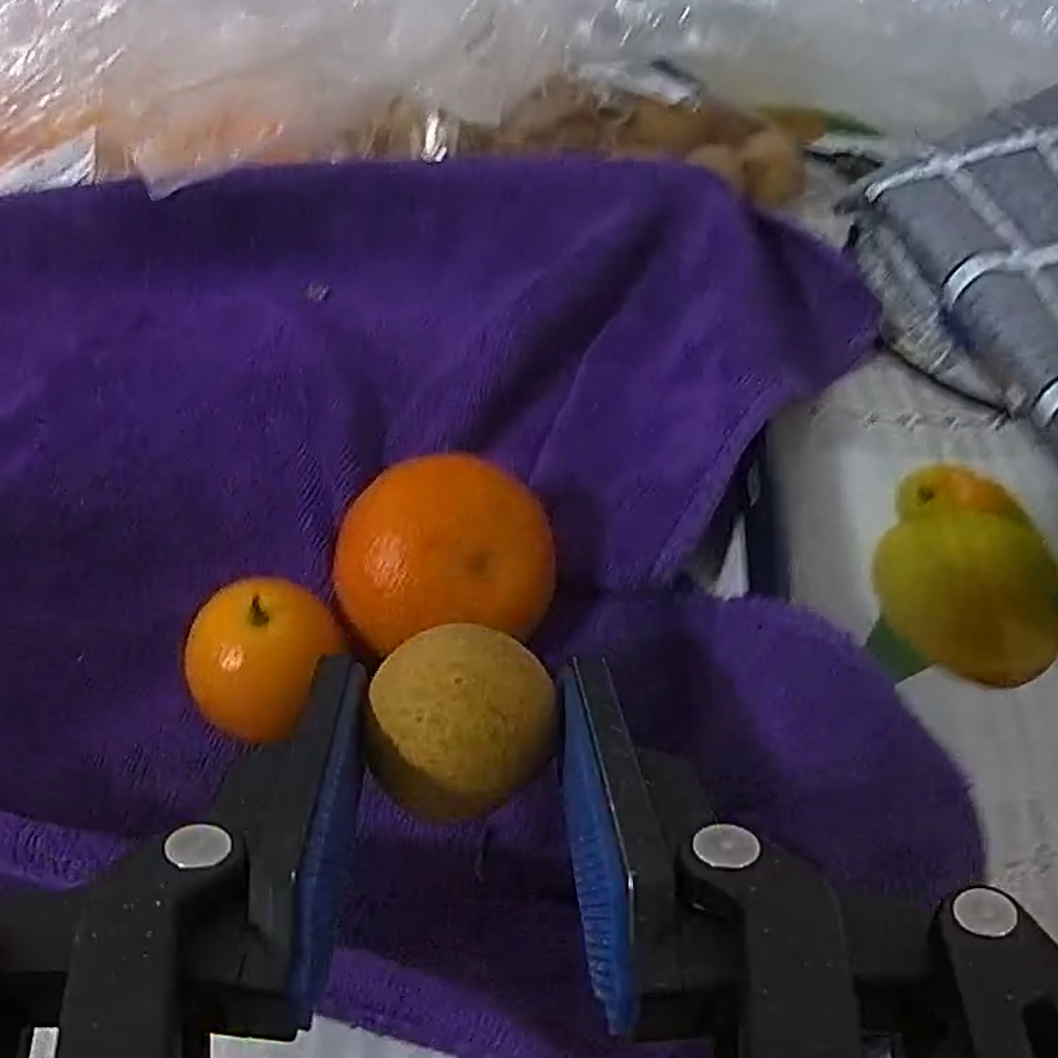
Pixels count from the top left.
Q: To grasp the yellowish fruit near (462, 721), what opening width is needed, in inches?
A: Somewhere near 1.0 inches.
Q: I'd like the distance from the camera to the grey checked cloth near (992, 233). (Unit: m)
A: Around 0.201 meters.
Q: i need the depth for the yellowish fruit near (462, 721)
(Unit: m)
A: 0.103 meters or so.
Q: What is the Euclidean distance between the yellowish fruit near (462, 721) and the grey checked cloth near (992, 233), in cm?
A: 20.0 centimeters
